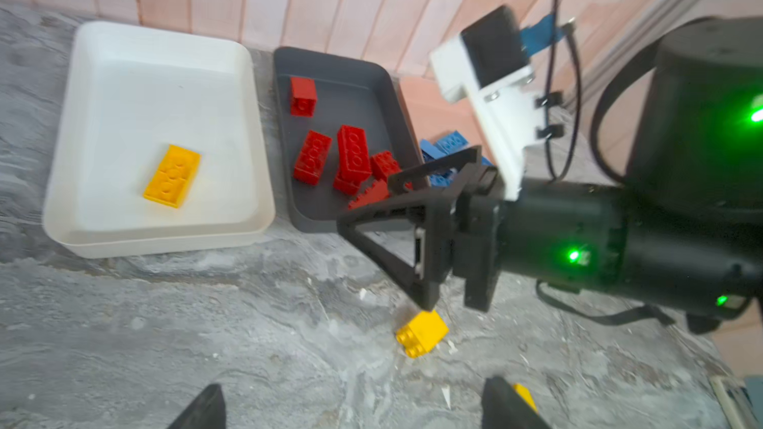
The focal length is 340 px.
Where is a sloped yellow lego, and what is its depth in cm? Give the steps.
Location: (175, 173)
Edge pixels: (161, 203), (185, 149)
Size in the image = sqrt((185 - 161)^2 + (203 - 149)^2) = 59 px
Real size ≈ 6.2 cm
Depth = focal length * real size / size in the image = 340 * 6.2 / 59 = 35.7 cm
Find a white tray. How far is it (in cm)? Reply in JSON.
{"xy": [158, 88], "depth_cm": 42.4}
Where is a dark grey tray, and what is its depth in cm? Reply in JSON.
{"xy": [359, 101], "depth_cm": 54.9}
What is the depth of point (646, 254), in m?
0.163
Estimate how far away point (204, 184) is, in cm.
38.2
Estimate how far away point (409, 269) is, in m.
0.210
